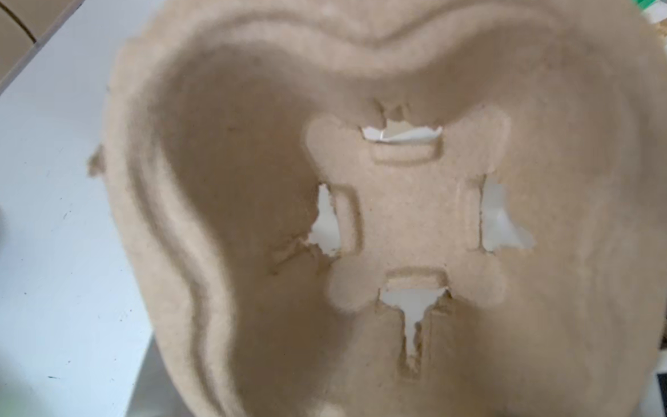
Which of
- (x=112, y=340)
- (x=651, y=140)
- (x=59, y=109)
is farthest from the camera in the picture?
(x=59, y=109)

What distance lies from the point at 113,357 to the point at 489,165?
412mm

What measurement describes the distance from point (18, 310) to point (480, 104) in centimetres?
49.4

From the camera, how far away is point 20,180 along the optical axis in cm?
48.6

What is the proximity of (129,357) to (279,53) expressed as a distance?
400 mm

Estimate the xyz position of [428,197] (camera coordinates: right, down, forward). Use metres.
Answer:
(0.025, -0.003, 0.096)

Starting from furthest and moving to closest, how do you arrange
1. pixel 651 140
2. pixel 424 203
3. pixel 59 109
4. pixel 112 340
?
pixel 59 109 > pixel 112 340 > pixel 424 203 > pixel 651 140

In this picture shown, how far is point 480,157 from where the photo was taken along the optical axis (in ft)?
0.29

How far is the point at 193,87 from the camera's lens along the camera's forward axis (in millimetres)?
73

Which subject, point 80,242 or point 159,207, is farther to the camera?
point 80,242

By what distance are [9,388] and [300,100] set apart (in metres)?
0.46

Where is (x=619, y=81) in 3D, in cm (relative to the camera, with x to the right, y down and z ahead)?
(4.6, -1.9, 5.5)

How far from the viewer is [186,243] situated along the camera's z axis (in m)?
0.08

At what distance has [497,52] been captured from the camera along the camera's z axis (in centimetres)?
6.1

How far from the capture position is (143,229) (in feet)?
0.25

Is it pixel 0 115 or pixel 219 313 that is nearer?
pixel 219 313

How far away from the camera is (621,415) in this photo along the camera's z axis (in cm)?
6.7

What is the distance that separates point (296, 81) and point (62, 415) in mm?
434

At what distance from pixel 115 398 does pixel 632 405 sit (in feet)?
1.39

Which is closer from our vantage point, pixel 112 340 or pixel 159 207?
pixel 159 207

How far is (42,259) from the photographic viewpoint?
1.464 feet

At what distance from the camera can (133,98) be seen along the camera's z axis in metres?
0.07

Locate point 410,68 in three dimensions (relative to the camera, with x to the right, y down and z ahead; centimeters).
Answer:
(1.3, -2.1, 6.2)
